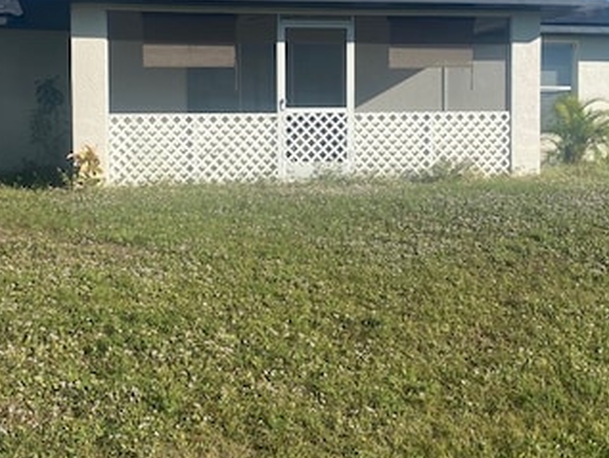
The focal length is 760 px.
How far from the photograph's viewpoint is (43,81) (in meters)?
13.0

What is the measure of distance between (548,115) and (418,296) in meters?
10.8

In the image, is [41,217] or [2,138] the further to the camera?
[2,138]

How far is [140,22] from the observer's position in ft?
38.9

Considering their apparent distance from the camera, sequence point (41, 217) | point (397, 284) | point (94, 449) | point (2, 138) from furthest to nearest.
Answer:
point (2, 138)
point (41, 217)
point (397, 284)
point (94, 449)

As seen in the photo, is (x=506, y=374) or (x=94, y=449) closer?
(x=94, y=449)

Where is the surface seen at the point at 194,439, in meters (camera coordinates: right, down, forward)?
(-0.54, 1.01, 3.72)

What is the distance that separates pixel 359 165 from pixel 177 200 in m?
3.65

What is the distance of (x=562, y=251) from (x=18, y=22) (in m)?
9.73

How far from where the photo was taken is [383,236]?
7.15 meters

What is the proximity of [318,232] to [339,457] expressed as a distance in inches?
148

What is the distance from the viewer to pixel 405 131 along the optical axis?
1190cm

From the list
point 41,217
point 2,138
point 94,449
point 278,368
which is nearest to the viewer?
point 94,449

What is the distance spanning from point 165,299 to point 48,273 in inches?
43.9

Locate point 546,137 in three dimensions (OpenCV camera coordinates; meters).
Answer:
(4.58, -1.77, 14.55)

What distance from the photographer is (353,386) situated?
14.1 feet

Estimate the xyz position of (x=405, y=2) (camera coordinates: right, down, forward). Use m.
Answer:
(1.48, -3.34, 11.04)

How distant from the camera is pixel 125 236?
6.97m

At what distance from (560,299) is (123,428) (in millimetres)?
3270

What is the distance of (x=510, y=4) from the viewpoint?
11.3 meters

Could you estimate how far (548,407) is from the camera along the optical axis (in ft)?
13.7

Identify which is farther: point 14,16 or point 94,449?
point 14,16

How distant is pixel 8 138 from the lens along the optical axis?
13.0 meters
